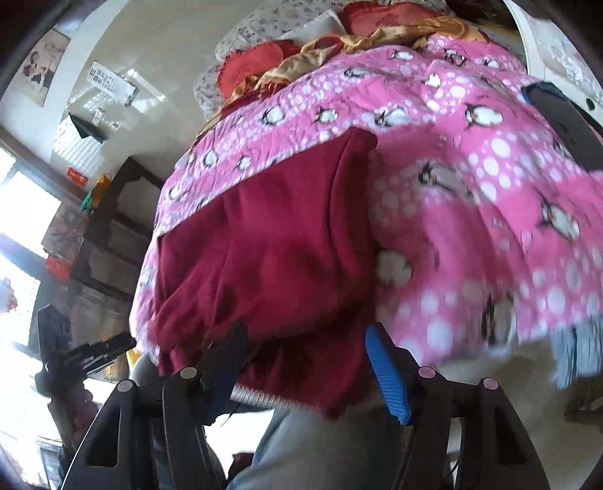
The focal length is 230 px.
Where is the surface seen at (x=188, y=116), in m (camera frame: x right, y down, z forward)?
(-0.771, -1.015, 1.182)

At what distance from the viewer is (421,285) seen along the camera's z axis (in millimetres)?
153

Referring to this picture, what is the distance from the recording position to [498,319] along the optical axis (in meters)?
0.118

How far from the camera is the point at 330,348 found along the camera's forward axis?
17.2 centimetres

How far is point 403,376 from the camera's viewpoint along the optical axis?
0.071 metres

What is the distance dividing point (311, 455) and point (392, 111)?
0.408m

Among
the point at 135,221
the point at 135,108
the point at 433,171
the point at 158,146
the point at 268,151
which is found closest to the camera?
the point at 433,171

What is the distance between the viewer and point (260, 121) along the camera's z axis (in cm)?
39.7

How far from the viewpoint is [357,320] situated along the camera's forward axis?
0.170m

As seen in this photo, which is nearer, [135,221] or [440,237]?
[440,237]

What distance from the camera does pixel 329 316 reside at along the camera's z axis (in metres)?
0.171

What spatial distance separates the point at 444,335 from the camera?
12.3cm

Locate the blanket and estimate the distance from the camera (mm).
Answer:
[471,189], 170 mm

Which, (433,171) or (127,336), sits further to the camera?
(127,336)

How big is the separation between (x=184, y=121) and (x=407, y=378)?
1.760 meters

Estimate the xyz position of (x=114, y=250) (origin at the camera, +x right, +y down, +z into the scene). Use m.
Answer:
(-1.258, -0.116, 1.166)

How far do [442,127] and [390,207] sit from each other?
140mm

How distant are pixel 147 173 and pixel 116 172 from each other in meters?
0.372
